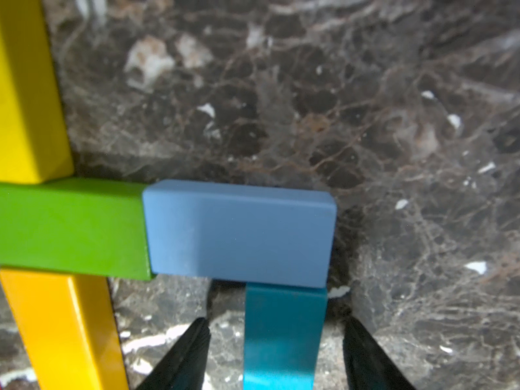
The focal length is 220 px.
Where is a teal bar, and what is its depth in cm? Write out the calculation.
Pixel: (283, 338)
Opposite edges: (244, 336), (320, 339)
Apparent size = √((320 - 244)² + (339 - 336)²) = 76 px
Physical size ≈ 2.9 cm
Distance = focal length · physical size / apparent size = 220 · 2.9 / 76 = 8.4 cm
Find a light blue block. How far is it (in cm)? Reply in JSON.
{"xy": [239, 232], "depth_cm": 7.1}
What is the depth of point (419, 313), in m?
0.094
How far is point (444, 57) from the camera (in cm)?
6.6
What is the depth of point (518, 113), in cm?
7.0
